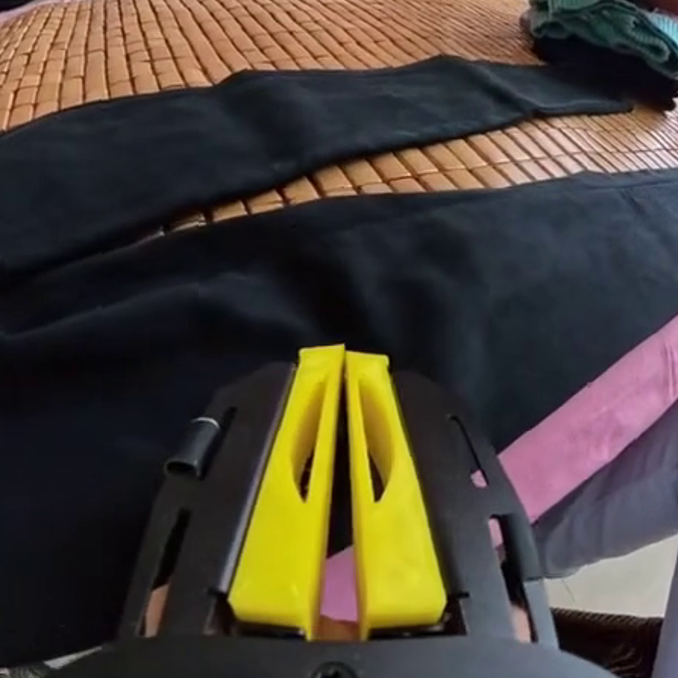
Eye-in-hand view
more distant: the surface at 37,32 or the surface at 357,288 = The surface at 37,32
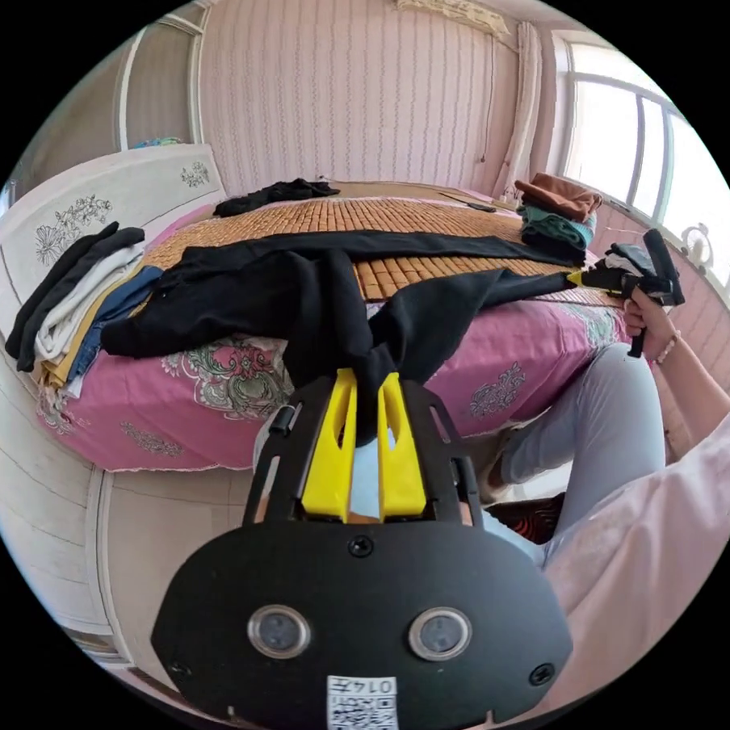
more distant: the surface at 445,169 or the surface at 219,232 = The surface at 445,169
